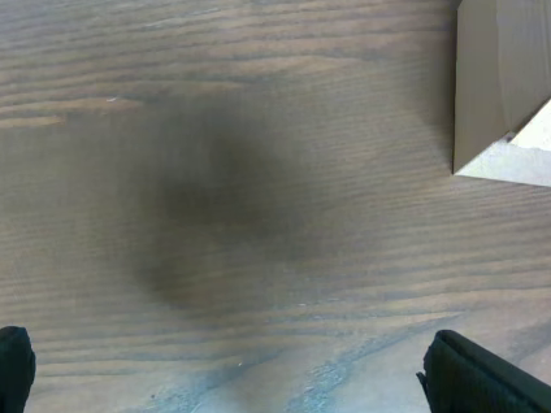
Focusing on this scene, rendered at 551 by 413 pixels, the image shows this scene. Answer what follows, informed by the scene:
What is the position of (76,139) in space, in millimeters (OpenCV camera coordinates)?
(-144, -48, 289)

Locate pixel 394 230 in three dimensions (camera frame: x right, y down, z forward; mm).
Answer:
(74, 15, 279)

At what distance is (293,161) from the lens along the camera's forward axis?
0.951 ft

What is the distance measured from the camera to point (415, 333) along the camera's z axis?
0.262 metres

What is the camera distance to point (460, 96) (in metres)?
0.296

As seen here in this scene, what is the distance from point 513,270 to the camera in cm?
27.5

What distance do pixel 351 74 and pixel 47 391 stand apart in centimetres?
29.1

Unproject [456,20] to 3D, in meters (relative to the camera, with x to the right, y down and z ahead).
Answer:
(0.131, -0.137, 0.325)

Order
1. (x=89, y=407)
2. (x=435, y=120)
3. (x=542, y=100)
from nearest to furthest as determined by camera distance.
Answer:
(x=542, y=100) → (x=89, y=407) → (x=435, y=120)

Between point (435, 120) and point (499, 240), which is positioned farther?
point (435, 120)

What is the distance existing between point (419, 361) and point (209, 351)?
0.403 feet

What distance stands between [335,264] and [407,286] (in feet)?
0.146

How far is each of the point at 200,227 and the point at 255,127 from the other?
80 mm

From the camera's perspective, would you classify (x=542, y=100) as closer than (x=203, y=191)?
Yes

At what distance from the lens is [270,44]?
31.5cm

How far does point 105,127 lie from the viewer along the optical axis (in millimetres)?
293

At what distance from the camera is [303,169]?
0.947ft

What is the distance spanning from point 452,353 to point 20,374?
95 millimetres

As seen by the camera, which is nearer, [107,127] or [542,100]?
[542,100]

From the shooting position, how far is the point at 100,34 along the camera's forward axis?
12.39 inches

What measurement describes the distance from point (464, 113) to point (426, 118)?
0.025 meters

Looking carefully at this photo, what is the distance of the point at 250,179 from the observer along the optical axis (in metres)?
0.285

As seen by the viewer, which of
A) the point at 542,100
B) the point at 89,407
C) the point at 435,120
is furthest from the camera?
the point at 435,120
